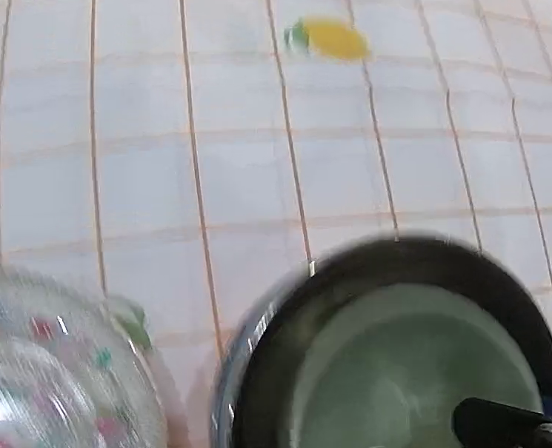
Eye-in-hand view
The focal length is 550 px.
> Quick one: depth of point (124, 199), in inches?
roughly 10.2in
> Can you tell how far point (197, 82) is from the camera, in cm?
roughly 28.5cm
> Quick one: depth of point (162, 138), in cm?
roughly 27.2cm
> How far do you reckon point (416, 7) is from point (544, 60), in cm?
roughly 10.4cm
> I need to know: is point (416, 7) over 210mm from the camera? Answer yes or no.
yes
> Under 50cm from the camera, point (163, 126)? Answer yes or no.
yes
